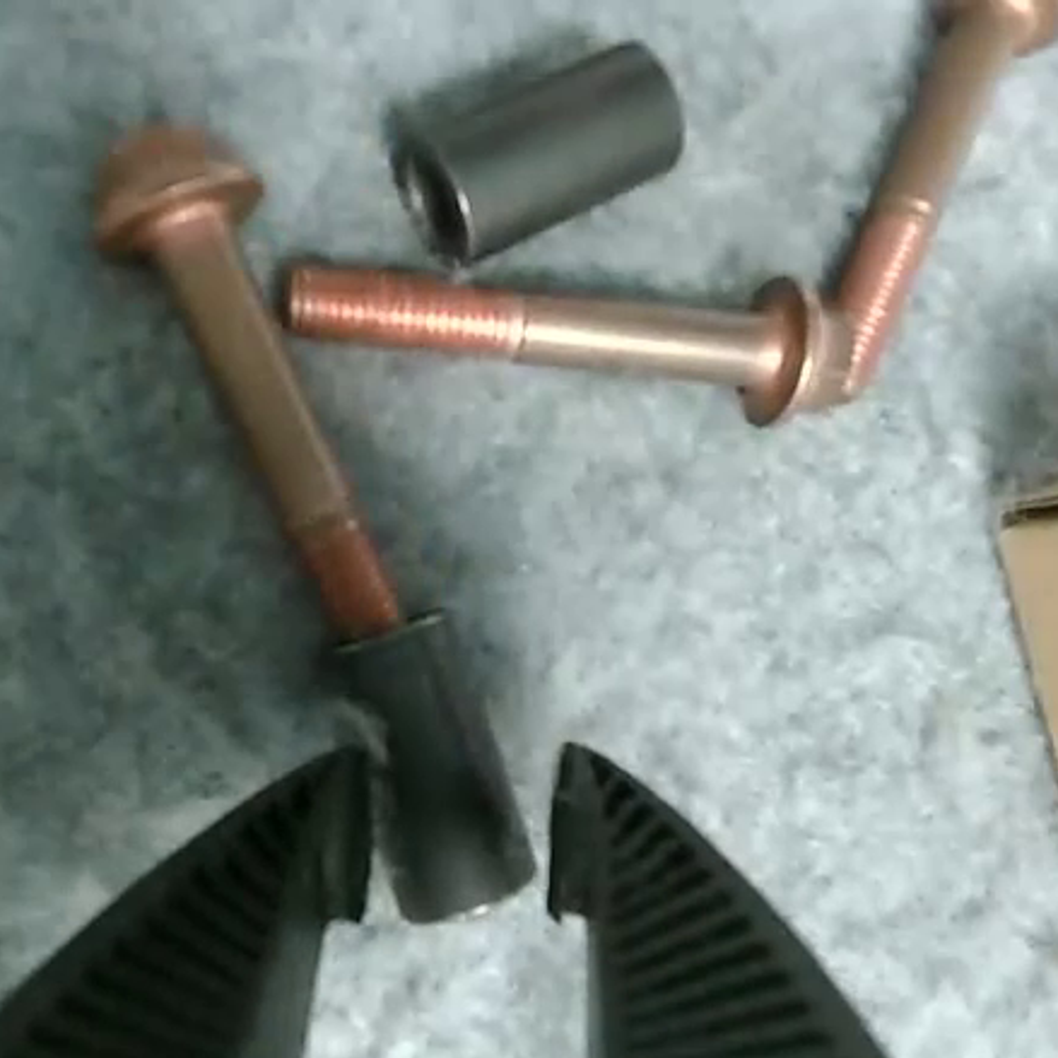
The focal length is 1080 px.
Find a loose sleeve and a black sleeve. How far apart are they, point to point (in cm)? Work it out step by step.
Loose sleeve: at (538, 145), depth ≈ 12.7 cm
Black sleeve: at (442, 772), depth ≈ 11.3 cm
Gap across the image ≈ 7.1 cm
Depth gap = 12.7 - 11.3 = 1.4 cm
Distance = √(gap across the image² + depth gap²) = √(7.1² + 1.4²) = 7.2 cm
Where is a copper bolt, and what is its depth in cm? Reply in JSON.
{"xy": [247, 362], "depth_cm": 12.1}
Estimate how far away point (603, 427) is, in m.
0.14
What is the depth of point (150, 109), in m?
0.13
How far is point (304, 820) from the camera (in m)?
0.11
